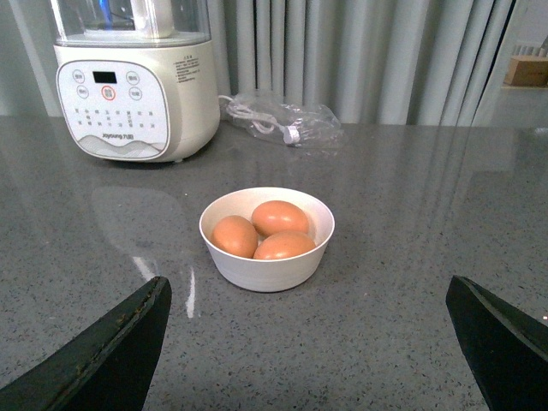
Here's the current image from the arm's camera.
where is the top egg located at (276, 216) relative to the camera? answer as x, y, z in centimeters, using x right, y down, z forward.
Answer:
(0.2, 0.6, 32.5)
